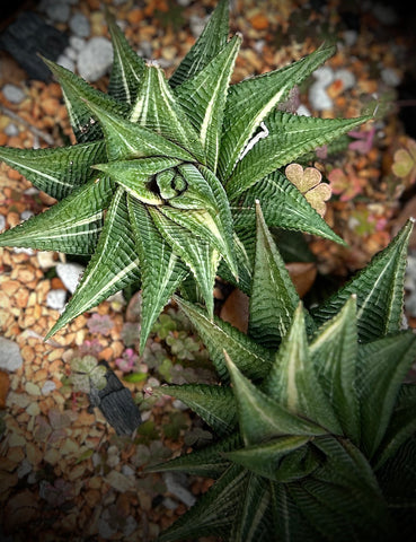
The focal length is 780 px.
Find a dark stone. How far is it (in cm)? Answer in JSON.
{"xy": [116, 404], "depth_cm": 30.0}
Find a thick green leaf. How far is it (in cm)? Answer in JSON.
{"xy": [153, 267], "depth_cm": 22.5}
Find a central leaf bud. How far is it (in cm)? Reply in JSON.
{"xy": [170, 183], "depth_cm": 22.3}
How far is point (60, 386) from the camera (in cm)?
30.7
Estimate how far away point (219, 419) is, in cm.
22.5
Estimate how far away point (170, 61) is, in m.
0.353
